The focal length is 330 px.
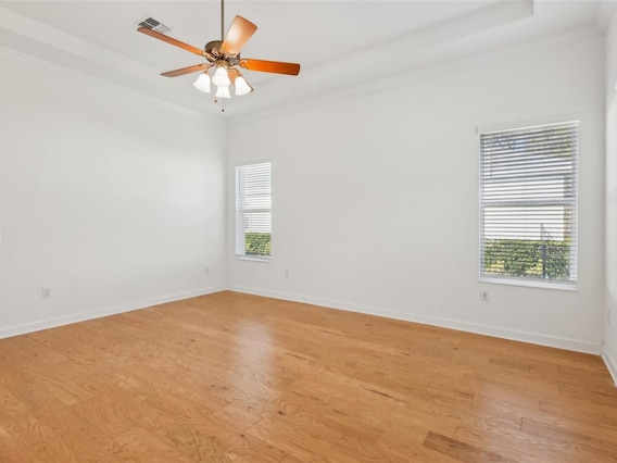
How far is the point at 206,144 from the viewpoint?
568 centimetres

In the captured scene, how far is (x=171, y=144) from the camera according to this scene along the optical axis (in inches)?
203

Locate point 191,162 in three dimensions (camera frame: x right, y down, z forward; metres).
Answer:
(-1.90, -1.12, 5.47)

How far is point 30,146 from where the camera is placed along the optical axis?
147 inches

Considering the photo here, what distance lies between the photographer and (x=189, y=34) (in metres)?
3.54

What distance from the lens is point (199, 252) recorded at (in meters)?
5.61

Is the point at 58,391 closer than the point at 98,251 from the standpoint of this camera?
Yes

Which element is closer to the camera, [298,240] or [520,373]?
[520,373]

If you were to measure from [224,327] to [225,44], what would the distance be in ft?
9.40

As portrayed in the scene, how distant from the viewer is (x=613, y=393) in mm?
2309

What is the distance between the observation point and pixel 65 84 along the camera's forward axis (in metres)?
4.00

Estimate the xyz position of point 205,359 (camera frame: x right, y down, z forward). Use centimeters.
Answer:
(-91, 113, 296)

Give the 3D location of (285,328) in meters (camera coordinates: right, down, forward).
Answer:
(-0.26, 1.11, 3.80)

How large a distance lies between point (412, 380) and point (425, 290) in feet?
5.24

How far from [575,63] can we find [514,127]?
2.33 ft

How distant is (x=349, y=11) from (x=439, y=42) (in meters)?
0.97

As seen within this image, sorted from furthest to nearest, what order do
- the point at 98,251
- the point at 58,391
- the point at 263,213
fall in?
the point at 263,213, the point at 98,251, the point at 58,391

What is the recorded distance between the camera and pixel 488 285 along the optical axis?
3546 millimetres

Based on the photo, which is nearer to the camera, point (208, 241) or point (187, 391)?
point (187, 391)

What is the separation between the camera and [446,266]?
3799 mm

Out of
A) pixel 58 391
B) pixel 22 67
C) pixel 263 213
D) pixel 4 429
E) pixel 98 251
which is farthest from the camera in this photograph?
pixel 263 213

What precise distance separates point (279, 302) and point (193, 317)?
4.23 feet

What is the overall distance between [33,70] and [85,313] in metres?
2.85
